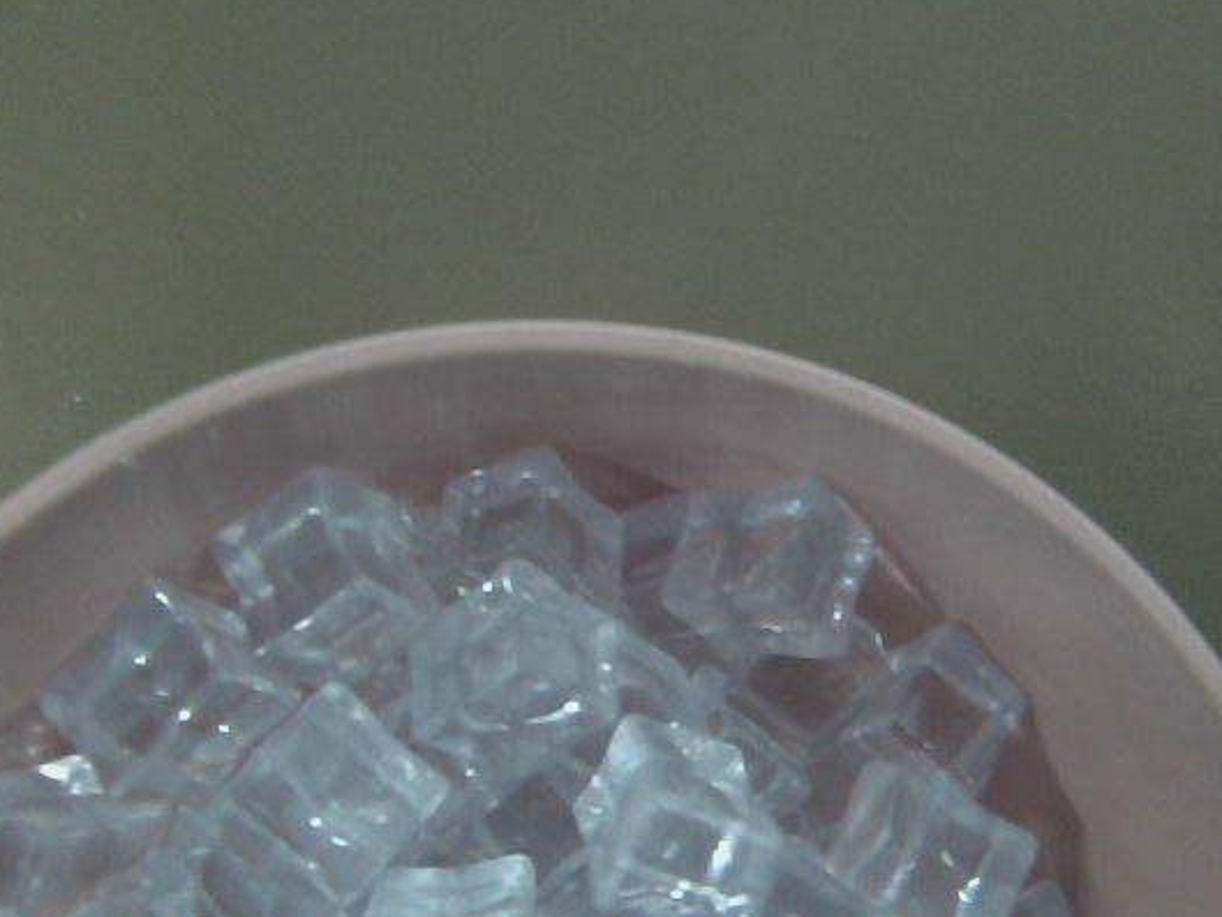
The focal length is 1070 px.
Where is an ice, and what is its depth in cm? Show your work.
Position in the image: (971, 853)
Endpoints: (850, 797), (1011, 907)
Size in pixels = √((1011 − 850)² + (907 − 797)²) = 195 px
Real size ≈ 3.1 cm
Depth = focal length × real size ÷ size in pixels = 1070 × 3.1 ÷ 195 = 17.0 cm
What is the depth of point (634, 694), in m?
0.166
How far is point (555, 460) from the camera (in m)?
0.168
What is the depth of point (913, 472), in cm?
17.0
